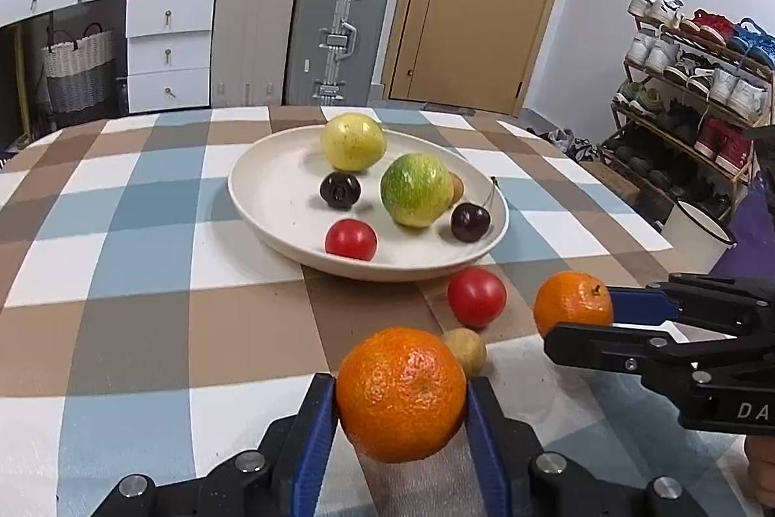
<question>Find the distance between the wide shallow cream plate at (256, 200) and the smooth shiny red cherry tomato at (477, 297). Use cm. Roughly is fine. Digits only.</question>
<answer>16</answer>
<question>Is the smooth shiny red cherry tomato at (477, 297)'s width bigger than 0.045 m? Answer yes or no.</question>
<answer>no</answer>
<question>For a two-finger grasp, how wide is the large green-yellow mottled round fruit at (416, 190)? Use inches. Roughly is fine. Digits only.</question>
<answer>2</answer>
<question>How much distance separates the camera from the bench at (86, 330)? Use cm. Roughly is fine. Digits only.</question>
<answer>16</answer>
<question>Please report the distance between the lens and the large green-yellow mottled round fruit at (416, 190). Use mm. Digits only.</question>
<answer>241</answer>
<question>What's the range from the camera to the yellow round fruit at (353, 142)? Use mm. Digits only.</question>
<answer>290</answer>
